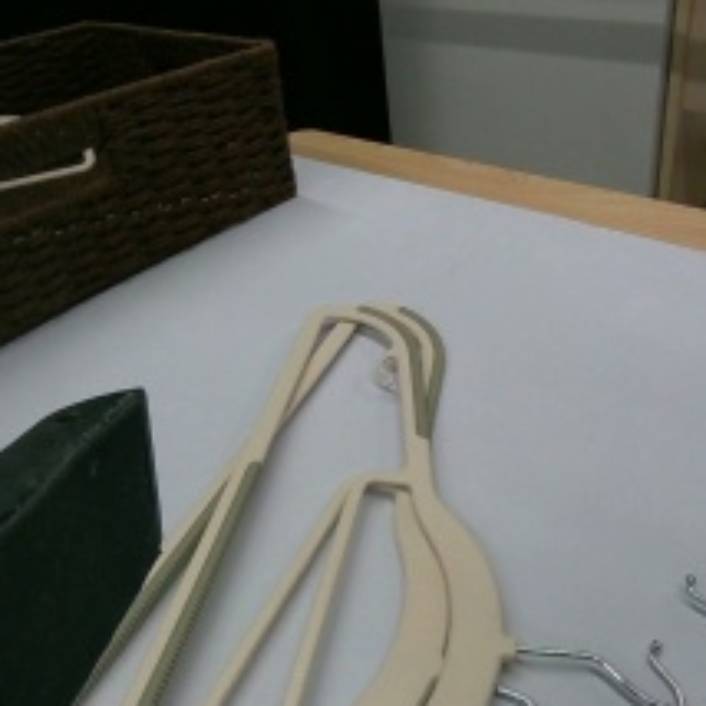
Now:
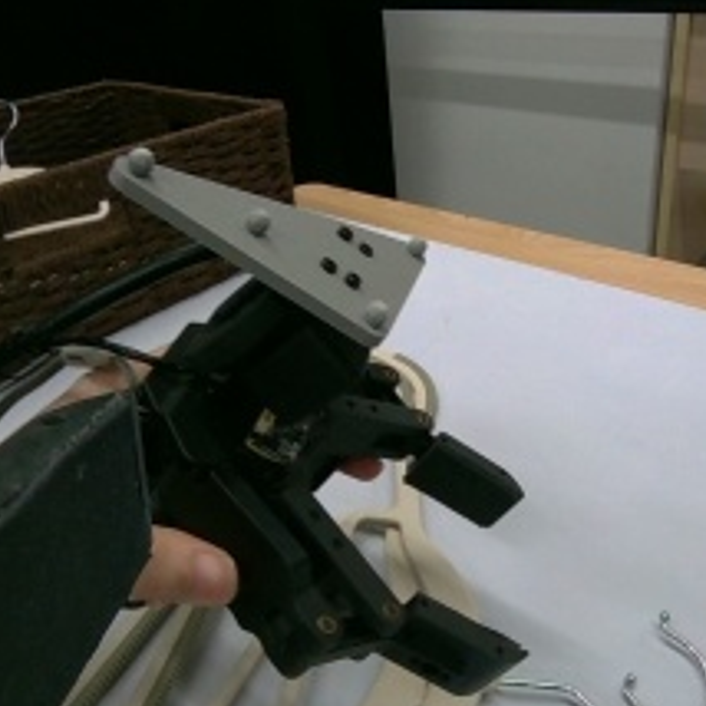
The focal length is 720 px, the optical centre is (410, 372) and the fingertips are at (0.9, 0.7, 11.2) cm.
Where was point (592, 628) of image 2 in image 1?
[615, 593]
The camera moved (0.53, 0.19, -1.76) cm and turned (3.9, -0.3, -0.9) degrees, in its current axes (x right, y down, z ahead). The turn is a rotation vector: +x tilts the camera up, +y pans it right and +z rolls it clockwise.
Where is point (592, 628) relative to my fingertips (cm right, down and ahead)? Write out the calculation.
Match in image 1: (615, 593)
Lens distortion: small
With the camera's turn undone = (615, 593) rotated by (-3.9, 0.3, 0.9) degrees = (620, 652)
Parallax in x = 620 - 592 = 28 px
Pixels from centre = 620 - 410 = 210 px
Depth = (focal length * move right - pixels from centre * move ahead) / parallax = (720 * 0.53 - 210 * (-1.76)) / 28 = (381.6 - (-369.6)) / 28 = 751.2 / 28 = 26.8 cm
Right of the camera = (x - centre x) * depth / focal length = (592 - 410) * 26.8 / 720 = 6.8 cm
Down from the camera = (y - centre y) * depth / focal length = (628 - 372) * 26.8 / 720 = 9.5 cm
From the fingertips = (right, down, depth) - fingertips = (6.8, 9.5, 26.8) - (0.9, 0.7, 11.2) = (5.9, 8.8, 15.6) cm
Between the fingers? no
